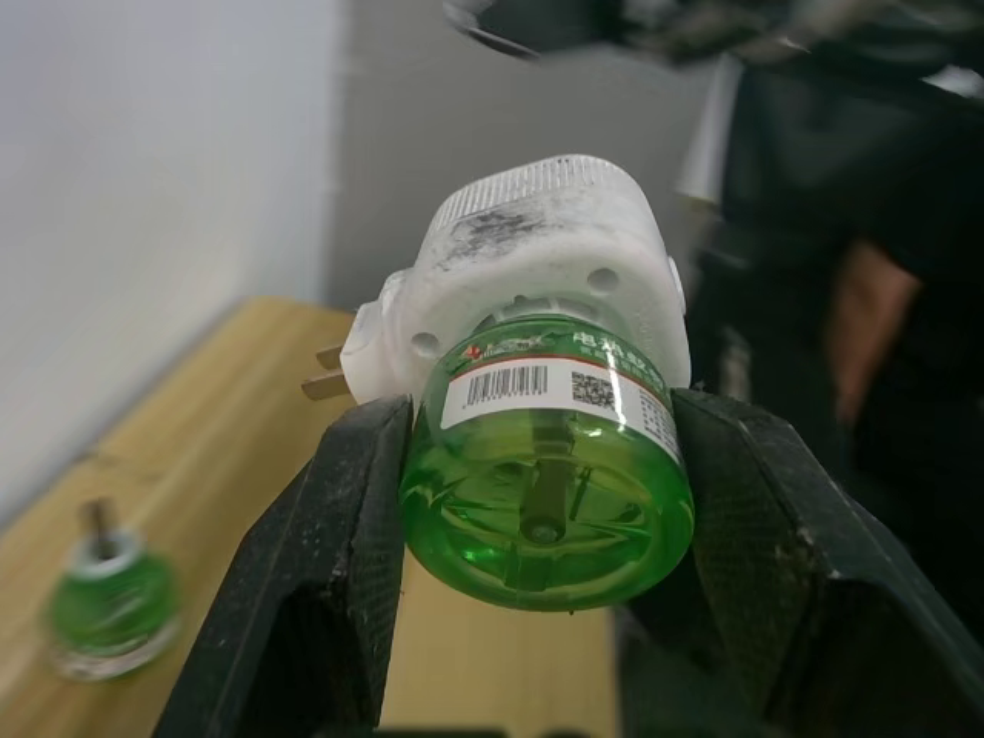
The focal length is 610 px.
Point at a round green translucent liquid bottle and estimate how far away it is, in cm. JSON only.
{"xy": [545, 492], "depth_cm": 8.3}
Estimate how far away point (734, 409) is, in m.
0.08
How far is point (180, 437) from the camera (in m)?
0.40
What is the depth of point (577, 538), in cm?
8.9
